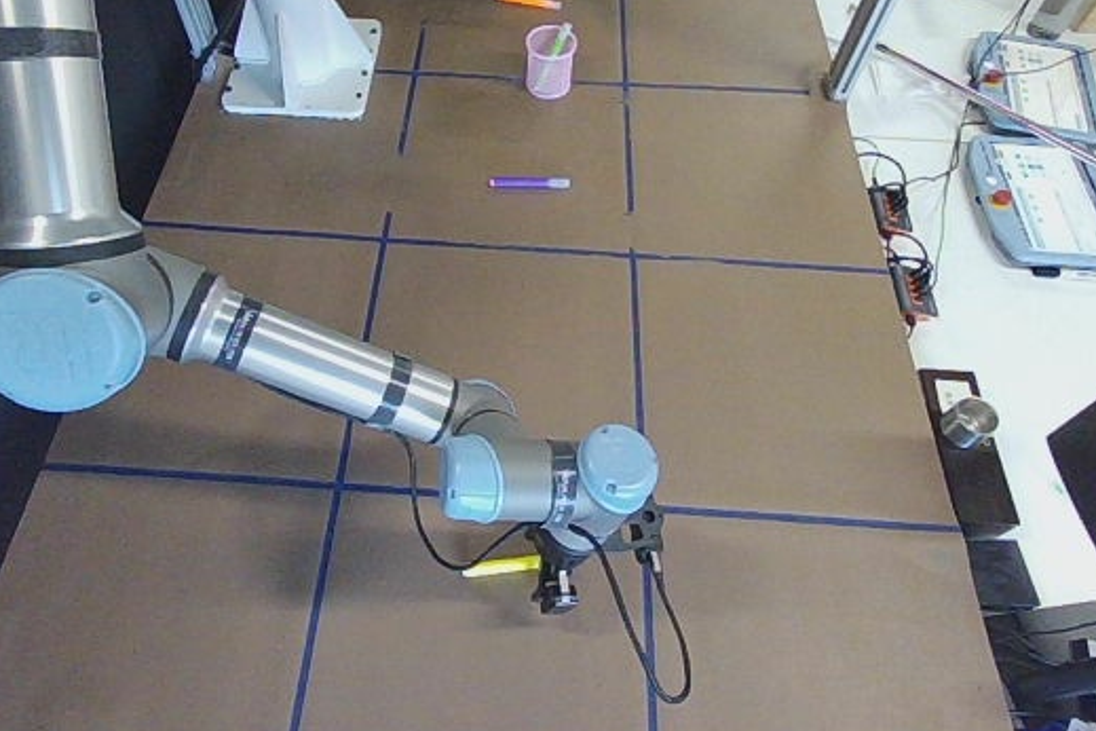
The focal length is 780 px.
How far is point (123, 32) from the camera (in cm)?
136.1
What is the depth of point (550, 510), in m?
0.71
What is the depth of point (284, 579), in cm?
95.6
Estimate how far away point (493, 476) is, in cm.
69.1
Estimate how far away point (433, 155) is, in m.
1.36
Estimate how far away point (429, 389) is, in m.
0.81
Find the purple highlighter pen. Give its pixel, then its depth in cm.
(495, 182), 131.8 cm
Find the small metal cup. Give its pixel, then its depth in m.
(970, 421), 1.093 m
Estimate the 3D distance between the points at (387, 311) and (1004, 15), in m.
1.56
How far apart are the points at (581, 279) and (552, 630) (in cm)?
50.6
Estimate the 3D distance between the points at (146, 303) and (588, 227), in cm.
78.2
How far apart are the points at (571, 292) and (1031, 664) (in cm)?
75.2
